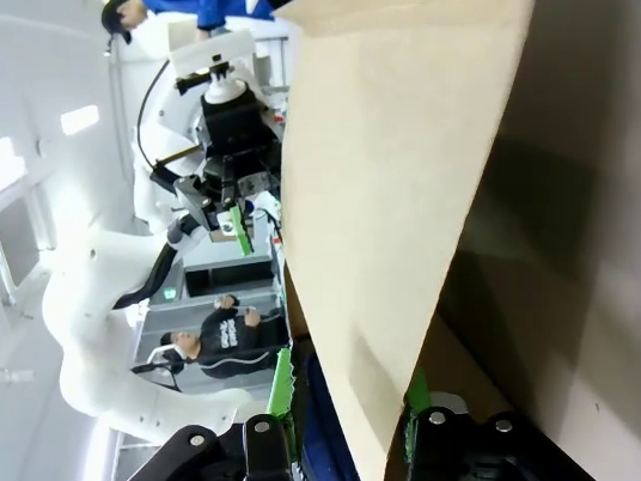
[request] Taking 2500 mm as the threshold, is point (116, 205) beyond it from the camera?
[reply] yes
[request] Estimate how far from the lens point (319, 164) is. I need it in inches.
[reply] It's 8.8 in away.
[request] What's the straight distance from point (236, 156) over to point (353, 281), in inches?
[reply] Roughly 10.1 in in a straight line.
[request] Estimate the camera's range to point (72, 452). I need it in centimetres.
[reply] Roughly 246.0 cm.
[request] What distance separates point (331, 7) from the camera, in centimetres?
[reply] Maybe 18.9 cm.
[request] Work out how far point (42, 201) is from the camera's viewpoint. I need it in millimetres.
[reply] The camera is 2818 mm from point (42, 201).
